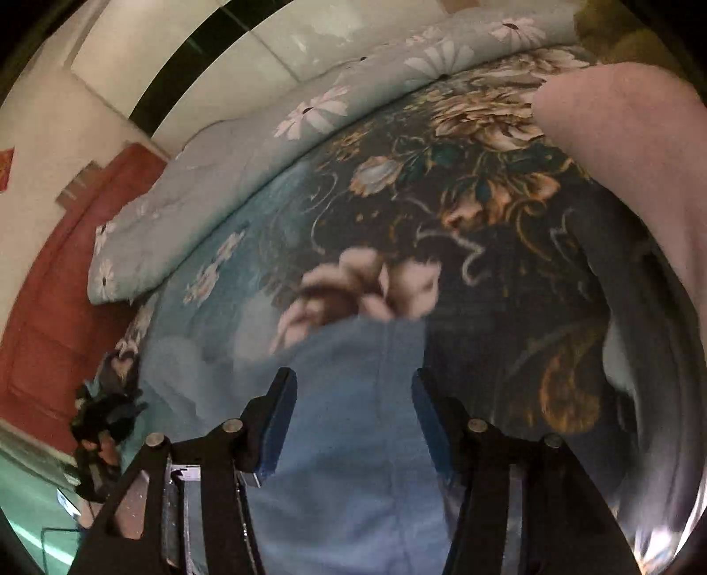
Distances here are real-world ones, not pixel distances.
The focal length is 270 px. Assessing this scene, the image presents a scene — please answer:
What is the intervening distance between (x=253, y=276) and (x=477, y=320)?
289mm

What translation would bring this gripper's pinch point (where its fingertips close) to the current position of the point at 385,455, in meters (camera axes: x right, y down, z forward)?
(0.019, 0.053, 0.016)

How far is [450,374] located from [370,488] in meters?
0.084

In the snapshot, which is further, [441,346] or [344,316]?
[344,316]

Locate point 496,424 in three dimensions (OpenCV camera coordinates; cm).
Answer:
(7.6, 6.3, 11.9)

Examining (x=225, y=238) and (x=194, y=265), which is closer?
(x=225, y=238)

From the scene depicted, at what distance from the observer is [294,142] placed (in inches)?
17.52

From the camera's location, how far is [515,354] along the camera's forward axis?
0.424 feet

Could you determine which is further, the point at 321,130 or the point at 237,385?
the point at 321,130

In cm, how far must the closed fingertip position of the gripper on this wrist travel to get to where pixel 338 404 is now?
5.9

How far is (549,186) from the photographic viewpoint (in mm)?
154

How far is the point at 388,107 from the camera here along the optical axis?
1.251ft

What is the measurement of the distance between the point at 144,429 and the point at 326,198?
553mm

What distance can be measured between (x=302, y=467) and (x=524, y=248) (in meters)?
0.215

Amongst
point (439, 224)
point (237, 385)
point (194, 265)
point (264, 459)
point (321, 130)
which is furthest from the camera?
point (194, 265)

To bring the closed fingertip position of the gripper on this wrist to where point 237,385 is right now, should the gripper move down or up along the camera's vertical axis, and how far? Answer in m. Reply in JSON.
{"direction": "down", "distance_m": 0.047}

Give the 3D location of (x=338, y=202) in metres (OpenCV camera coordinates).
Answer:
(-0.017, -0.123, 0.308)

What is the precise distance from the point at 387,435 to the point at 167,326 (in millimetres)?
589

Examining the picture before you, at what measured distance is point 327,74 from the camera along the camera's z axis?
78.9 cm

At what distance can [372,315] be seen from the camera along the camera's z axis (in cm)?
20.1

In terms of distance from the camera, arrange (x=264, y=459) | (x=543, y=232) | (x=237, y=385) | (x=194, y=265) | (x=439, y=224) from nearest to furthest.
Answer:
(x=264, y=459), (x=543, y=232), (x=439, y=224), (x=237, y=385), (x=194, y=265)

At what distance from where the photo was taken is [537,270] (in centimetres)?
14.0

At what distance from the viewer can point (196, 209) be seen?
60.9 centimetres

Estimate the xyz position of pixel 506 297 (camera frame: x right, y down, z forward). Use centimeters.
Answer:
(9.3, -0.5, 14.7)

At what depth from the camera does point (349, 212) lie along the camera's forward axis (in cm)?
28.4

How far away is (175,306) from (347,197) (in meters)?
0.499

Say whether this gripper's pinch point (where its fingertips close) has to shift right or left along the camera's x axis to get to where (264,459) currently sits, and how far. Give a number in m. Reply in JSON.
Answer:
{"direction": "left", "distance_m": 0.027}
